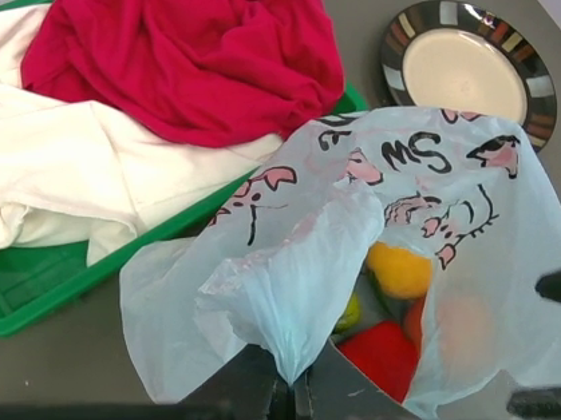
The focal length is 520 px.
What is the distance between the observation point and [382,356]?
400 millimetres

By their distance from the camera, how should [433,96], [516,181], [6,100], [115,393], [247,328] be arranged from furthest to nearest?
[433,96] > [6,100] > [115,393] > [516,181] > [247,328]

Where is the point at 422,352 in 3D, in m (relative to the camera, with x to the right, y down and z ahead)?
(0.111, 0.111, 0.398)

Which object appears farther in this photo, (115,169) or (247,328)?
(115,169)

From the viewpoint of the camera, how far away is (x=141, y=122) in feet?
1.475

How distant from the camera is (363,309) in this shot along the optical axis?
0.462 metres

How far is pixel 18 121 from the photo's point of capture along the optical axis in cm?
42.8

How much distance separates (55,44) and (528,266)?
1.349 feet

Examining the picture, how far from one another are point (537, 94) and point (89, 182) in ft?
1.681

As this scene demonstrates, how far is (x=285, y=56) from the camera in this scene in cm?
49.5

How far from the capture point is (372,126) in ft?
1.128

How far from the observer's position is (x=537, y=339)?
328 mm

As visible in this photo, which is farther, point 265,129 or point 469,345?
point 265,129

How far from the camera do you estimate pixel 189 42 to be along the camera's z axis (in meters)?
0.484

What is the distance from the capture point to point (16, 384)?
38.8cm

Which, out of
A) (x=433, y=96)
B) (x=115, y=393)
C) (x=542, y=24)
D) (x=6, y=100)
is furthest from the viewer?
(x=542, y=24)

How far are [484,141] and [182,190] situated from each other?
0.799 ft

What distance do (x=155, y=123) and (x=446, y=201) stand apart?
0.248 meters

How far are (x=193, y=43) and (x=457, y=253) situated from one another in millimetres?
297

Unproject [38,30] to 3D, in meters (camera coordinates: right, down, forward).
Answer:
(-0.204, -0.151, 0.453)

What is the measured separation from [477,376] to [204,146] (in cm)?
28.2

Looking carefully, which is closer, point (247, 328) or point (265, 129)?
point (247, 328)

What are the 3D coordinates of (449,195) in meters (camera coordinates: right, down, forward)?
(0.110, -0.009, 0.340)
